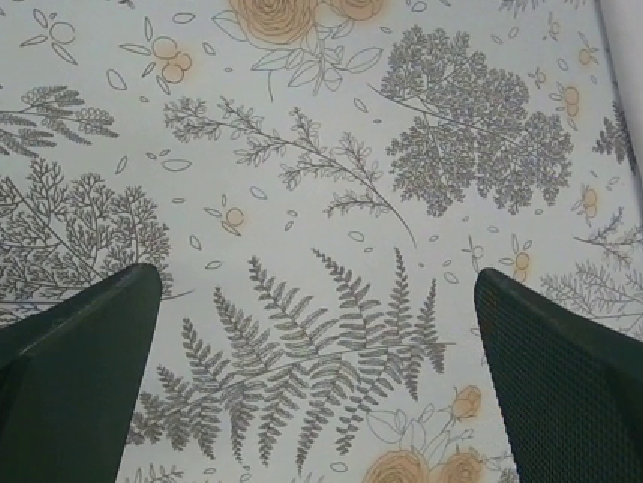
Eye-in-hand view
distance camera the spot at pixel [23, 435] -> 3.3 inches
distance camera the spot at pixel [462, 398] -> 12.2 inches
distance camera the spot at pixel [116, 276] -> 5.2 inches
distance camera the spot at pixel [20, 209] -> 8.2 inches
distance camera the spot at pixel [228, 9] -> 9.1 inches
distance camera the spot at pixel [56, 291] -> 8.5 inches
